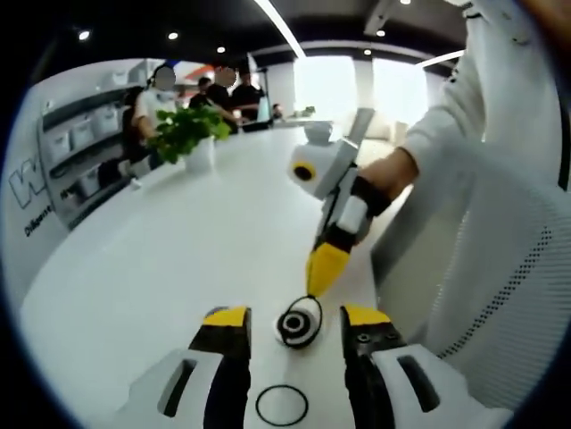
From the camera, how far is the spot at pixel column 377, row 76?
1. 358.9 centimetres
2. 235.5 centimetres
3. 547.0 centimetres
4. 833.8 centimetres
1
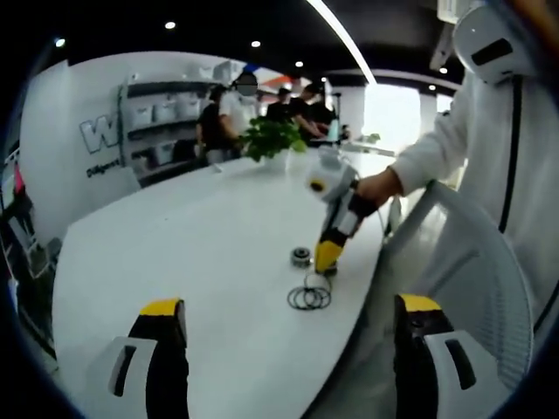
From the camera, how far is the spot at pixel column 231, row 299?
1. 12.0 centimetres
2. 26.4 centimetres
2
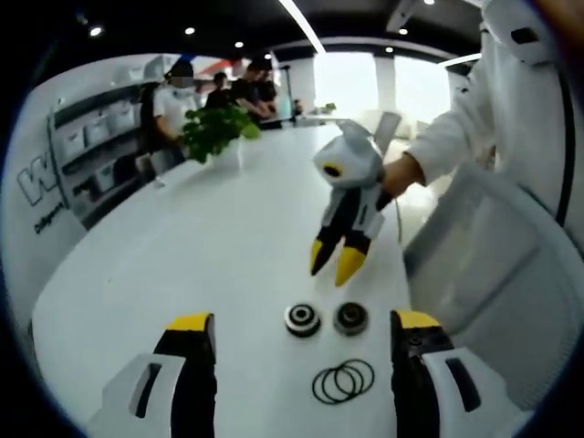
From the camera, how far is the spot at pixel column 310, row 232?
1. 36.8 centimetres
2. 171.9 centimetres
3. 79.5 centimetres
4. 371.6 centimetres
1
